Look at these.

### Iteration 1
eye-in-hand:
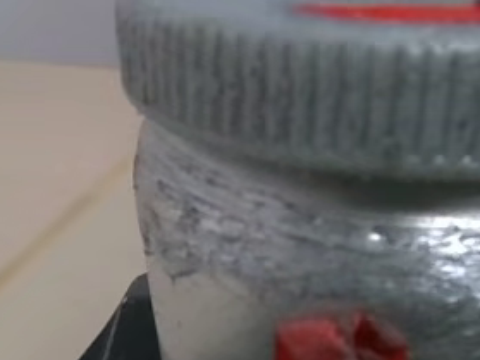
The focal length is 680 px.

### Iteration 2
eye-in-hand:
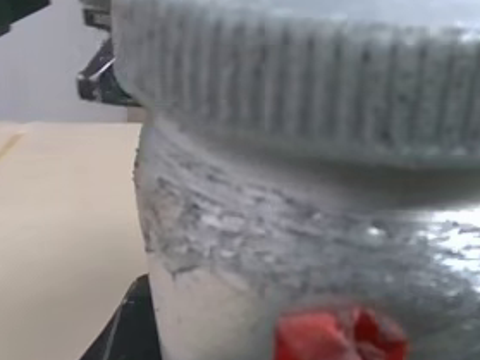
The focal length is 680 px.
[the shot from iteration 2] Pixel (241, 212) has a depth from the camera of 6 centimeters.
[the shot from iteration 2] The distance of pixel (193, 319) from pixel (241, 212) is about 1 centimeter.

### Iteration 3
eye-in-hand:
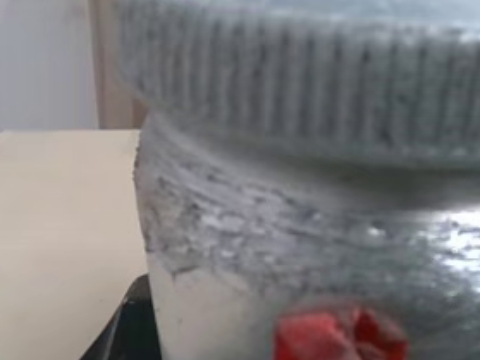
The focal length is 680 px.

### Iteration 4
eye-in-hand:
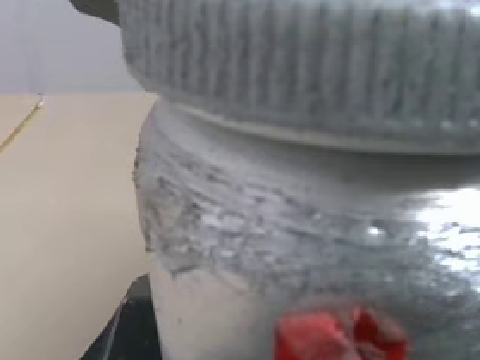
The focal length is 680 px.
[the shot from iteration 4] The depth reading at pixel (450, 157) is 5 centimeters.

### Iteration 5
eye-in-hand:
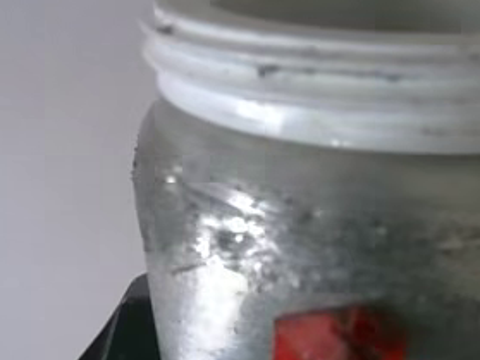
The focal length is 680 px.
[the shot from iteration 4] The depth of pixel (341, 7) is 5 centimeters.
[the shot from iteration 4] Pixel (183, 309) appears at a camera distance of 6 centimeters.
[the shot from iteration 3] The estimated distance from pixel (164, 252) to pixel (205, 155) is 1 centimeter.
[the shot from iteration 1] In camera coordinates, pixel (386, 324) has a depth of 5 centimeters.
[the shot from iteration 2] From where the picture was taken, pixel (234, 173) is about 6 centimeters away.
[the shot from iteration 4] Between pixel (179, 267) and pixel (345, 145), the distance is 2 centimeters.
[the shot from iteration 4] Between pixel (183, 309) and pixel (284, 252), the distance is 1 centimeter.
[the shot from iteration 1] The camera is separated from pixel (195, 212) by 6 centimeters.
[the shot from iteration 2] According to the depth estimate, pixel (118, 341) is 7 centimeters from the camera.
